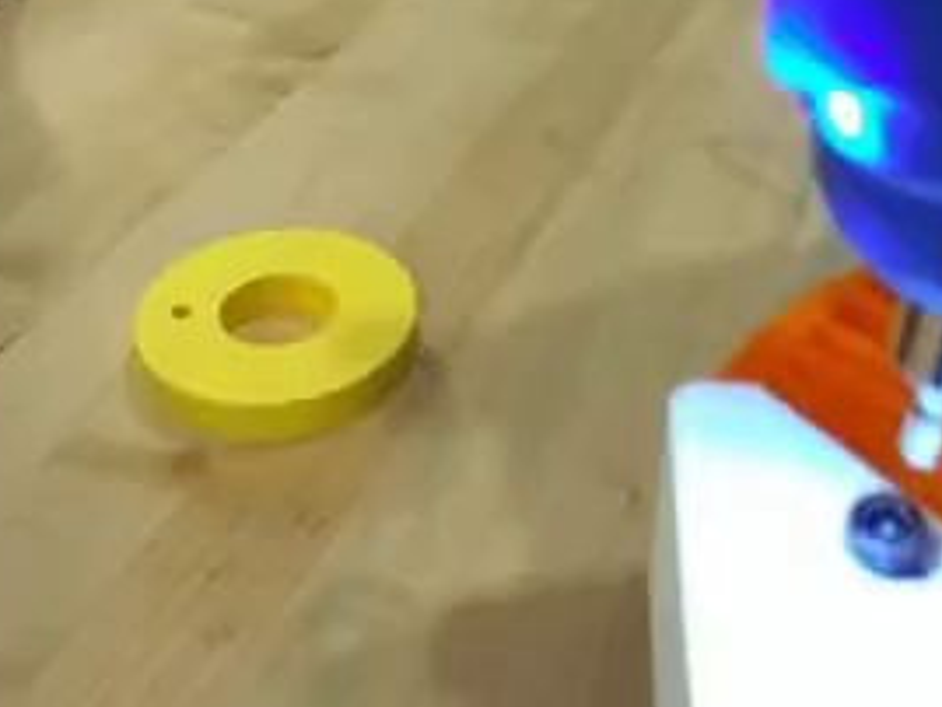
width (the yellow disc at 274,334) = 86mm.
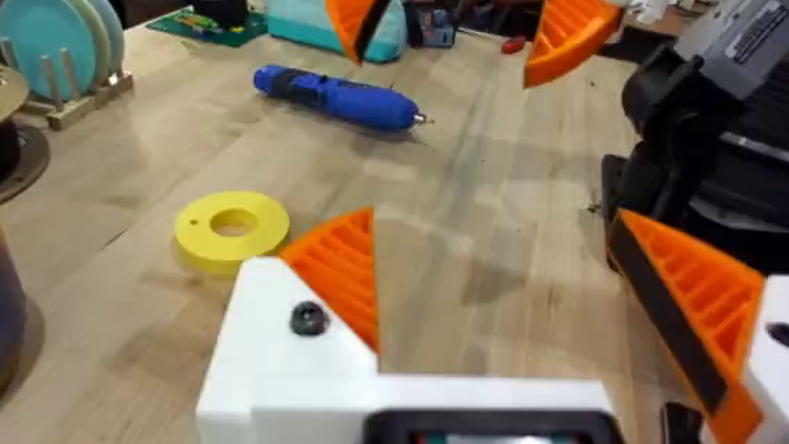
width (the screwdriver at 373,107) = 44mm.
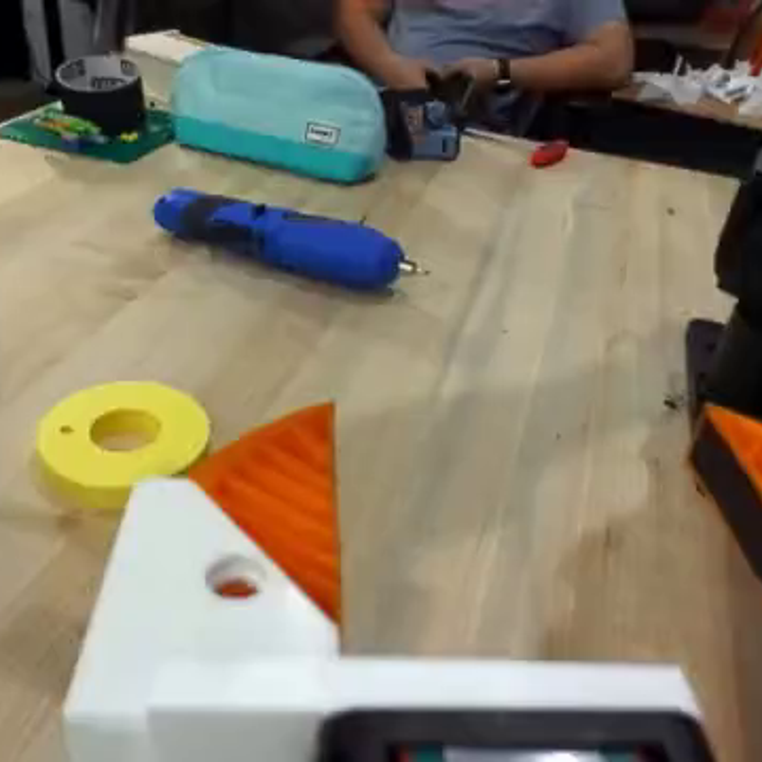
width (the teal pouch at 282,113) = 102mm.
